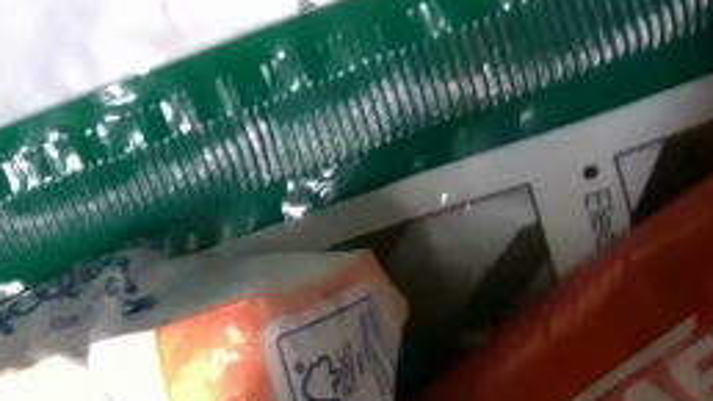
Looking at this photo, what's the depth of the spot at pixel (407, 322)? 0.100 meters.
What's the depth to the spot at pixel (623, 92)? 0.097 meters.
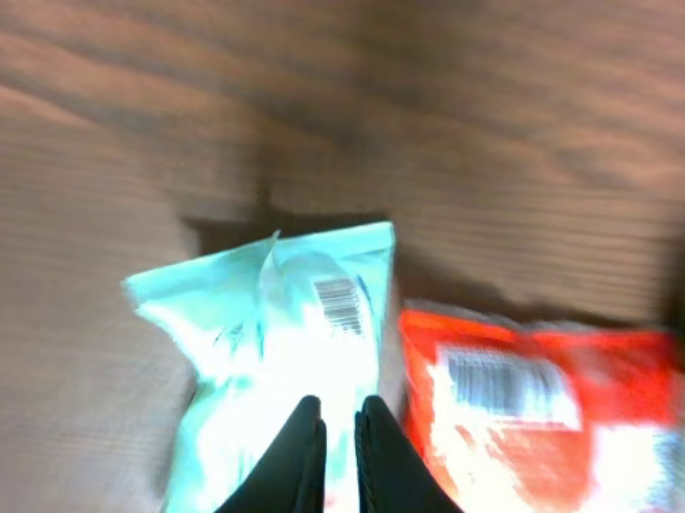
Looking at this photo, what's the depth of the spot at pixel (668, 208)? 0.177 meters.
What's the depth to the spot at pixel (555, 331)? 0.169 meters.
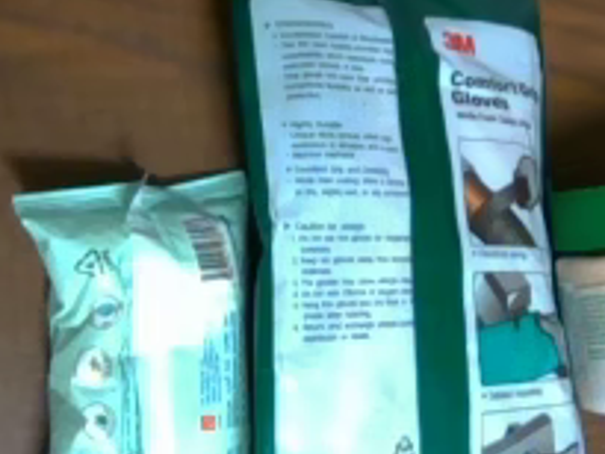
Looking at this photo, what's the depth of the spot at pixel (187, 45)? 0.343 meters.
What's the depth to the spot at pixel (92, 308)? 0.299 meters.
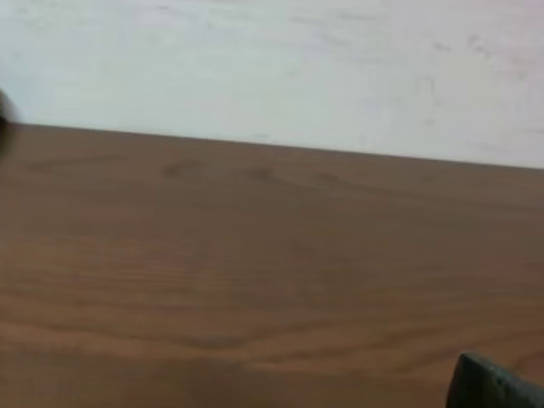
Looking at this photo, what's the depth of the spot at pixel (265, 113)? 0.597 meters.
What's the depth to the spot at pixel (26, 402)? 0.256 meters.
